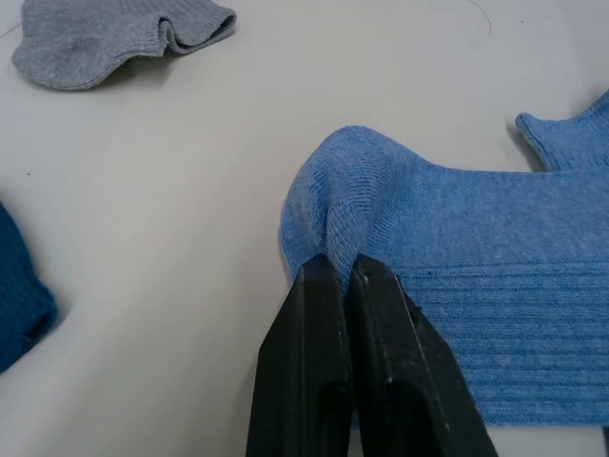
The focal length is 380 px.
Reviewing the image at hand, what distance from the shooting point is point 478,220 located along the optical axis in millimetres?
112

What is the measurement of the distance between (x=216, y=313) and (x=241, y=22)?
15.5 cm

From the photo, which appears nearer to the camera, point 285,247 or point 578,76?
point 285,247

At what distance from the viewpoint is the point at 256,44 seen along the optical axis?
6.99 inches

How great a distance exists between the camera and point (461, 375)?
0.06m

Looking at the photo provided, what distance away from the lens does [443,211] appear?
11.5 cm

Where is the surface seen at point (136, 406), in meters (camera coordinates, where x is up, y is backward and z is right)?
(-0.042, -0.087, -0.038)

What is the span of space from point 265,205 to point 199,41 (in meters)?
0.10

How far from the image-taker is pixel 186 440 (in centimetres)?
8.3

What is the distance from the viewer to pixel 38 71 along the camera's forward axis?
0.15 meters

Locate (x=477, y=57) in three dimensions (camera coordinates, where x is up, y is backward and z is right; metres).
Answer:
(0.078, -0.172, 0.081)

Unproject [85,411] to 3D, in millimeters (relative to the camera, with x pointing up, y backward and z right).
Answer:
(-43, -86, -50)

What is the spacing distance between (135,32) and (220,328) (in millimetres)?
130

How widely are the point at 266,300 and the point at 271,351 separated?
0.119ft

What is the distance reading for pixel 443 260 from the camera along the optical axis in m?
0.10

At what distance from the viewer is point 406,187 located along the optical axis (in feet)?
0.39

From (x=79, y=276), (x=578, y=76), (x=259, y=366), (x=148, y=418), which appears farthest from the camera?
(x=578, y=76)

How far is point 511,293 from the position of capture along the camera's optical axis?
98 millimetres

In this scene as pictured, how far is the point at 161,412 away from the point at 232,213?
0.191 ft

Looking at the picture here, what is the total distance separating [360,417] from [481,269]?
5.7 centimetres

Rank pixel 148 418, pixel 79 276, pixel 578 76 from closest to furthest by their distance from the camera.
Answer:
pixel 148 418 < pixel 79 276 < pixel 578 76

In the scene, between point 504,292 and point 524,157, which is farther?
point 524,157
